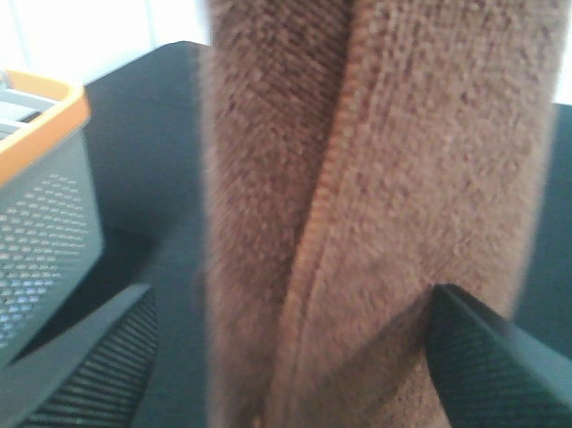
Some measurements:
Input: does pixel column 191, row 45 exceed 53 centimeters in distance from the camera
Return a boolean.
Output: true
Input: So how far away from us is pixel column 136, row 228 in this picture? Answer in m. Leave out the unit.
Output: 0.525
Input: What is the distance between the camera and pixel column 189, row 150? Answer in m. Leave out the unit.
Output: 0.667
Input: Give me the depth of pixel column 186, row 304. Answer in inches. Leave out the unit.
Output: 17.2
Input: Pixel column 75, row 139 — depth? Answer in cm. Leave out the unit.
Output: 40.6
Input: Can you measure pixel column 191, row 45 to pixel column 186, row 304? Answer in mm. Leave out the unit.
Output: 751
